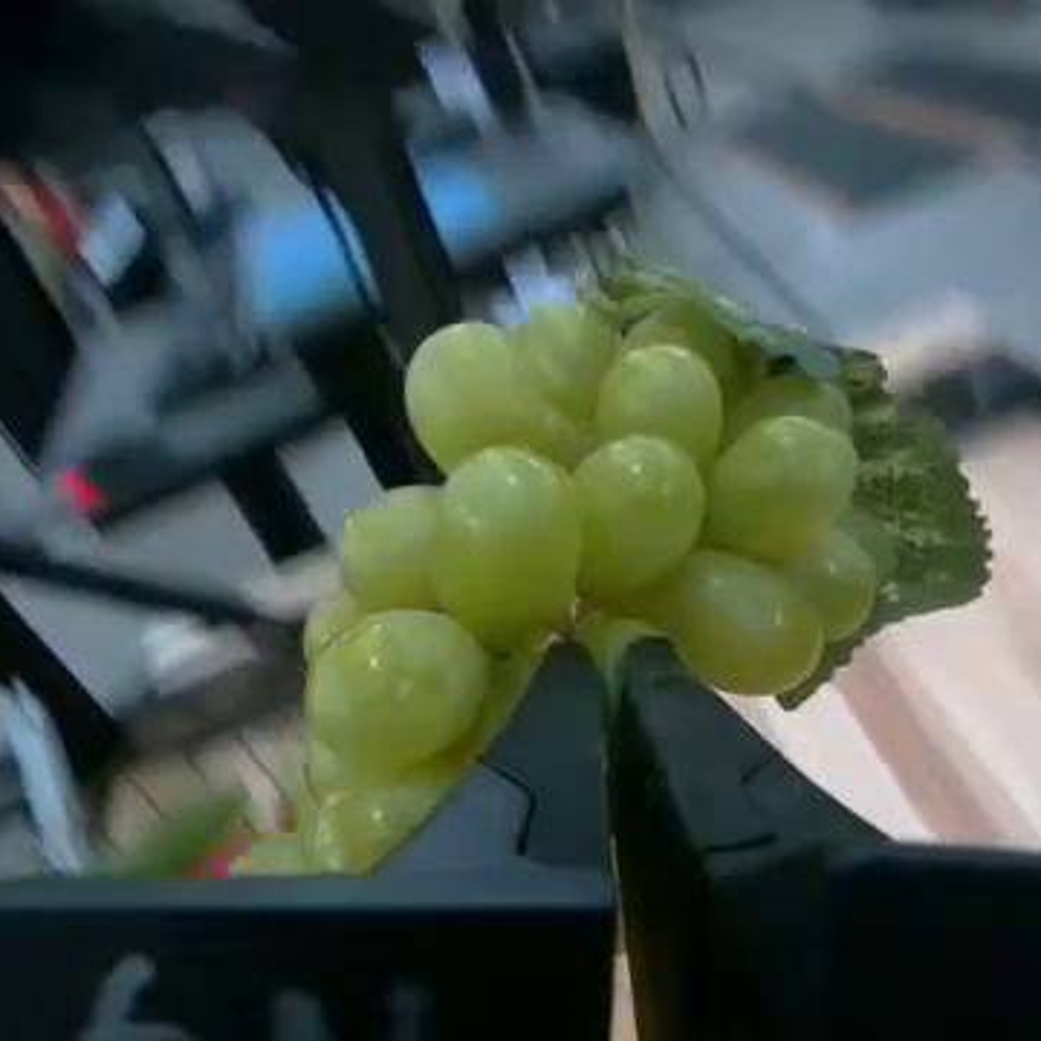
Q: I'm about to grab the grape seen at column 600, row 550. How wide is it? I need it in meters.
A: Something like 0.015m.
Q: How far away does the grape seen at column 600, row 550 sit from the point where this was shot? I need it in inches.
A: It's roughly 4.5in from the lens.
